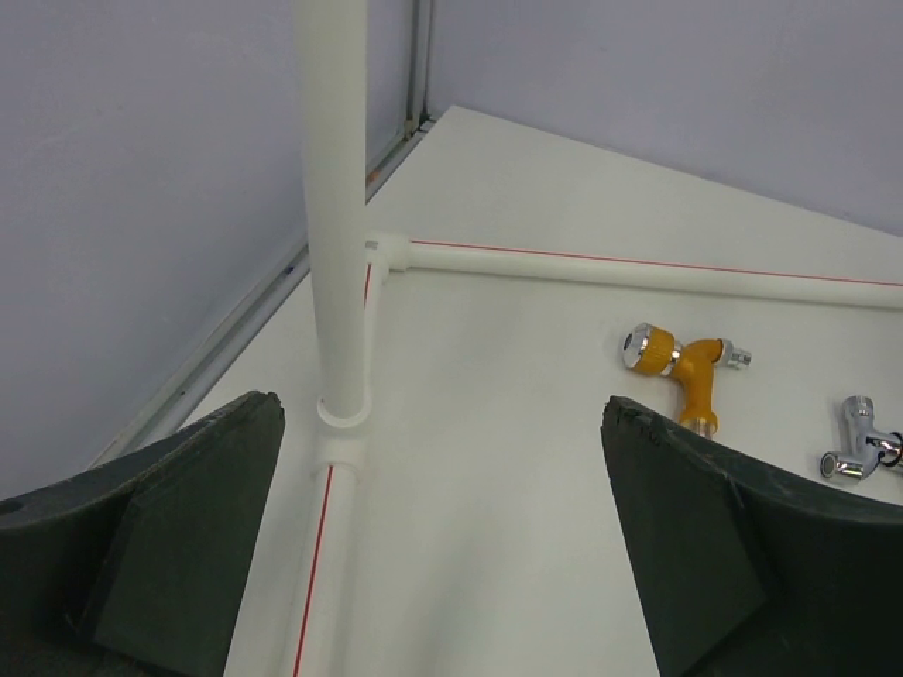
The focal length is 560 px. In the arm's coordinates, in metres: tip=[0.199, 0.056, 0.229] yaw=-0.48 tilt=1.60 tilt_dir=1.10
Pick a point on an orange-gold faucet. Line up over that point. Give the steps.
Orange-gold faucet: pixel (653, 353)
Where the gripper would land: (404, 627)
Offset right in the picture ≈ 0.182 m
Offset up in the picture ≈ 0.191 m
Picture right, in the arm's axes = (cos(yaw), sin(yaw)) = (cos(-0.48), sin(-0.48)) = (0.887, -0.462)
Picture up, in the arm's axes = (-sin(yaw), cos(yaw)) = (0.462, 0.887)
Move = offset right × picture right + offset up × picture up = 0.182 × (0.887, -0.462) + 0.191 × (0.462, 0.887) = (0.250, 0.085) m
New position = tip + move = (0.199, 0.056) + (0.250, 0.085) = (0.449, 0.141) m
Length of the move = √(0.250² + 0.085²) = 0.264 m
Lined up already (within 0.02 m)? 0.264 ≥ 0.02, so no
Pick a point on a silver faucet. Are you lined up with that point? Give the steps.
Silver faucet: pixel (872, 447)
Where the gripper would land: (404, 627)
Offset right in the picture ≈ 0.338 m
Offset up in the picture ≈ 0.122 m
Picture right, in the arm's axes = (cos(yaw), sin(yaw)) = (cos(-0.48), sin(-0.48)) = (0.887, -0.462)
Picture up, in the arm's axes = (-sin(yaw), cos(yaw)) = (0.462, 0.887)
Move = offset right × picture right + offset up × picture up = 0.338 × (0.887, -0.462) + 0.122 × (0.462, 0.887) = (0.356, -0.048) m
New position = tip + move = (0.199, 0.056) + (0.356, -0.048) = (0.555, 0.008) m
Length of the move = √(0.356² + (-0.048)²) = 0.359 m
Lined up (within 0.02 m)? 0.359 ≥ 0.02, so no
